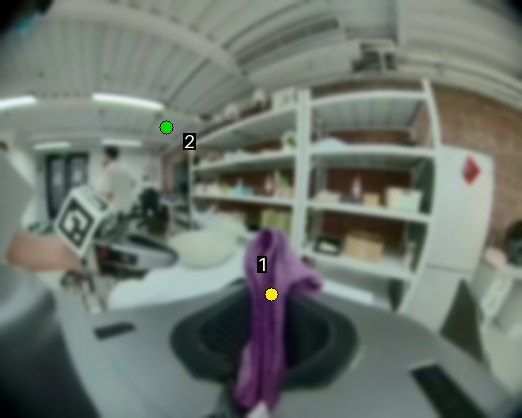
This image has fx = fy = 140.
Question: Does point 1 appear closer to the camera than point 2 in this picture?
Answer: yes

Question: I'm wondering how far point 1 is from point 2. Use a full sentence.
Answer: Point 2 and point 1 sit about 4.98 m from each other.

